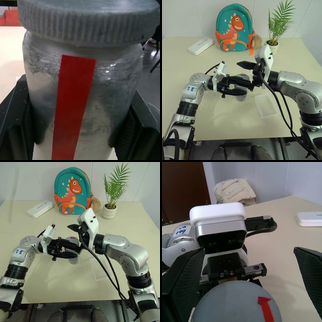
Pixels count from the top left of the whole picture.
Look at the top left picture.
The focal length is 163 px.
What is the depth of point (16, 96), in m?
0.067
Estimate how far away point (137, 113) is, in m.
0.061
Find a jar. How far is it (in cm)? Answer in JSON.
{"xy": [83, 102], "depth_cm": 5.6}
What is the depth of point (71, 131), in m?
0.061
